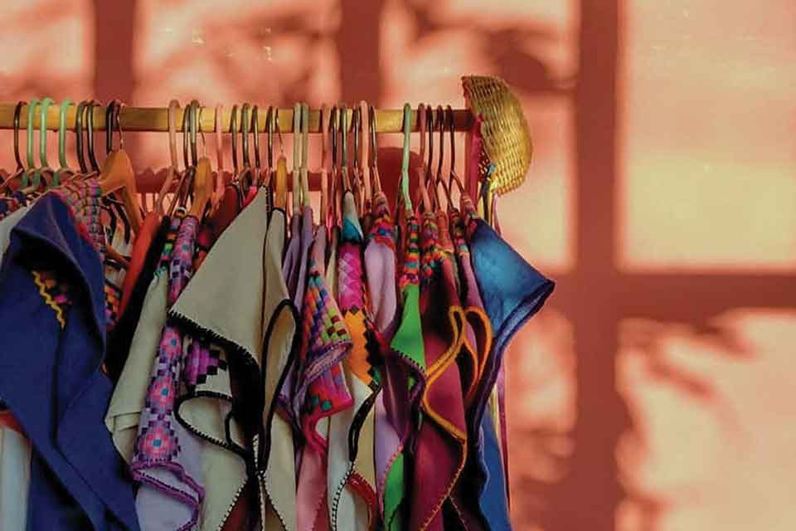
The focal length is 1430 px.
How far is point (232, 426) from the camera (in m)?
2.401
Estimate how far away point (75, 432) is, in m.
2.303
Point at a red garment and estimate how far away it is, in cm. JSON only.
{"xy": [138, 257], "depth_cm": 249.6}
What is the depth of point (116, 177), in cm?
263.0
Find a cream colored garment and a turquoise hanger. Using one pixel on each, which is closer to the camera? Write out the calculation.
Cream colored garment: at (138, 367), depth ~ 238.8 cm
Turquoise hanger: at (406, 158), depth ~ 272.4 cm
Depths: 238.8 < 272.4
Answer: cream colored garment
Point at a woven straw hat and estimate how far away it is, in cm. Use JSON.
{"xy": [500, 130], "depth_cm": 265.9}
